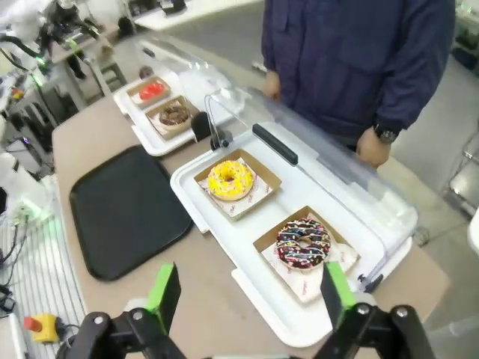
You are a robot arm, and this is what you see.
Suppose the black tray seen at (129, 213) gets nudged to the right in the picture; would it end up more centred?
Yes
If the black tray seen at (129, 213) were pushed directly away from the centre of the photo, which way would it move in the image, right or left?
Left
